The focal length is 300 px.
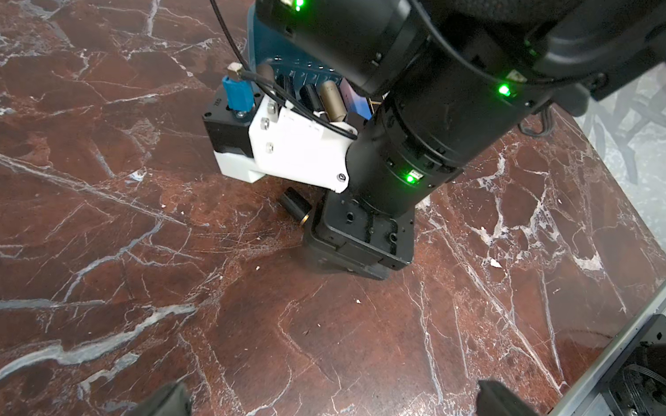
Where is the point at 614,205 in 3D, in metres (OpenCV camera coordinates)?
(0.491, -0.003, 0.525)

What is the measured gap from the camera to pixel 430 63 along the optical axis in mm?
136

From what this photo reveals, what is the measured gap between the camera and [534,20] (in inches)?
3.72

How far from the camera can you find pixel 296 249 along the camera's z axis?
277 millimetres

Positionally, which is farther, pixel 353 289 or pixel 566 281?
pixel 566 281

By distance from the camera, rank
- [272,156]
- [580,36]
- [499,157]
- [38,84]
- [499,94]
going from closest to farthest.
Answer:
[580,36] < [499,94] < [272,156] < [38,84] < [499,157]

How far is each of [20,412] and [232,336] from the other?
0.126m

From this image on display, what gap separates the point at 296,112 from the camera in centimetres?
18.5

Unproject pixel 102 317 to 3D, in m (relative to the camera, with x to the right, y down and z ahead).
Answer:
(-0.162, 0.072, 0.203)

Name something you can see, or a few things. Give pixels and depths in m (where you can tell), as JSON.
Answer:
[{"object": "storage box", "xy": [253, 48]}, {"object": "black lipstick", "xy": [296, 204], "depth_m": 0.276}, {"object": "bronze tube", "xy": [330, 100]}]

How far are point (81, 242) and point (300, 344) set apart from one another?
18.1 centimetres

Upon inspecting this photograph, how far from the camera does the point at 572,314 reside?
0.376 meters

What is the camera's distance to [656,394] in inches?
13.75

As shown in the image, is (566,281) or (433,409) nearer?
(433,409)

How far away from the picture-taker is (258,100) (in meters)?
0.185

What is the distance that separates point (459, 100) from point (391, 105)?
0.038 meters

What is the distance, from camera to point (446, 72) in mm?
130

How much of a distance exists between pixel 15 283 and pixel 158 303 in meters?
0.087
